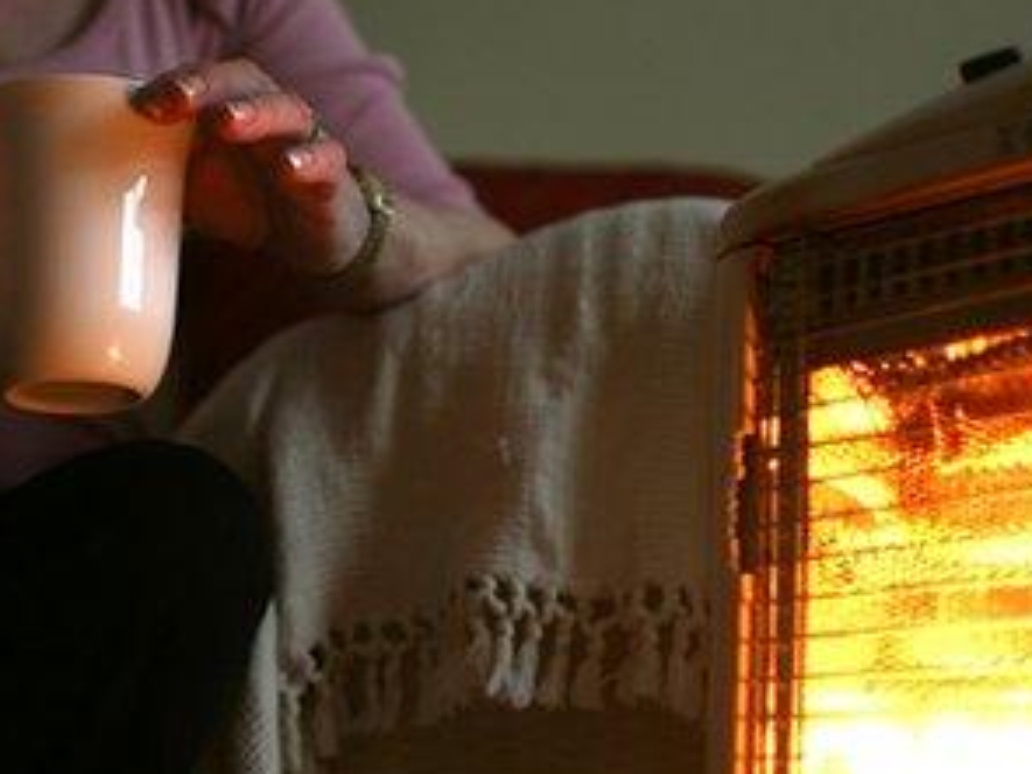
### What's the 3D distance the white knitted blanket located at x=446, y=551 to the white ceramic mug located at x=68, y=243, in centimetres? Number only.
19.0

